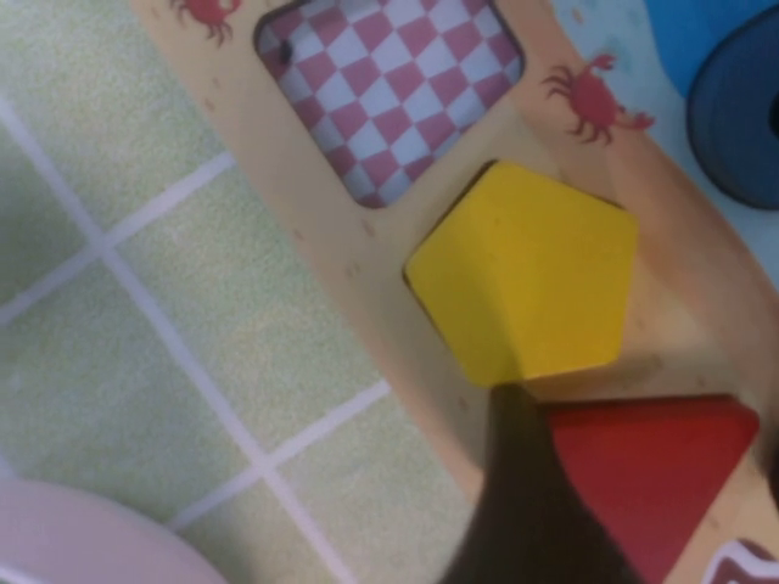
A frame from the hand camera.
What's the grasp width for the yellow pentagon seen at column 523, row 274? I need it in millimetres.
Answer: I'd put it at 36 millimetres.
